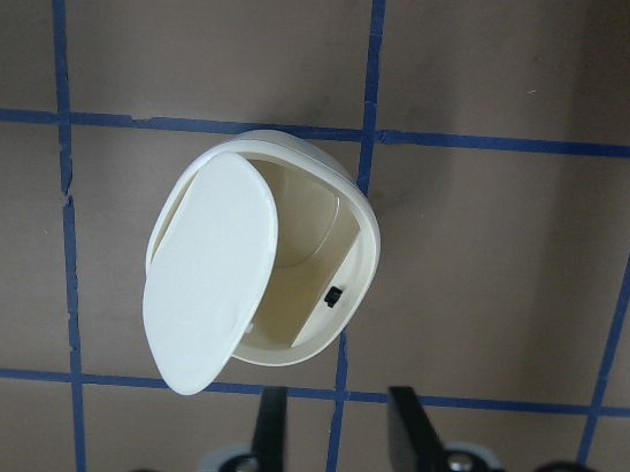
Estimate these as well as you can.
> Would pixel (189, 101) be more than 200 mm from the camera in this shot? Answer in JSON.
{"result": true}
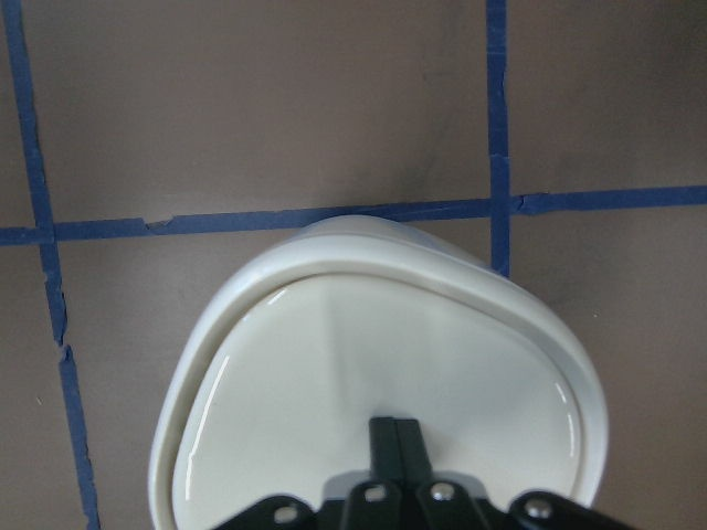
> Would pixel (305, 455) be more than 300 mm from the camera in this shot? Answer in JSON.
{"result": false}
